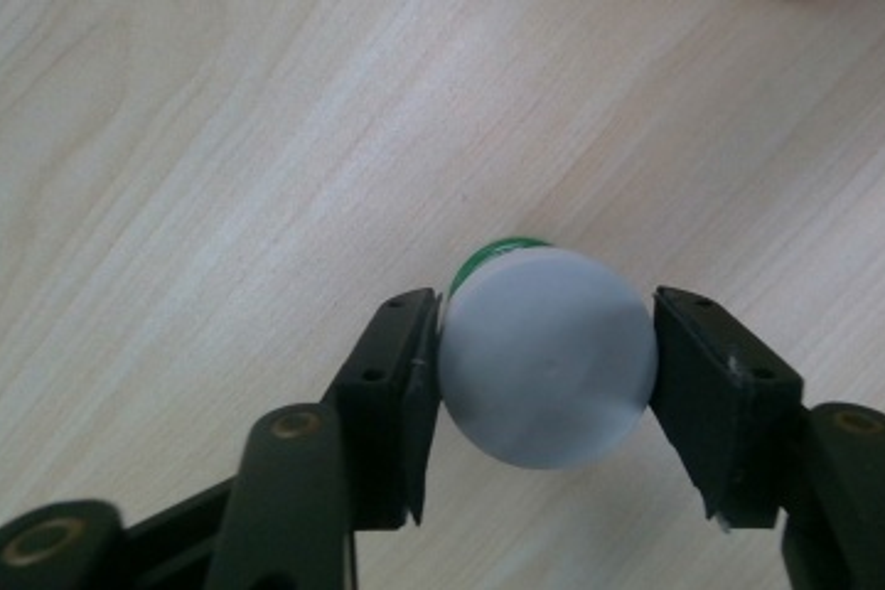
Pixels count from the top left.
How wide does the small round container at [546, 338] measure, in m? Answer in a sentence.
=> The breadth of the small round container at [546, 338] is about 0.037 meters.
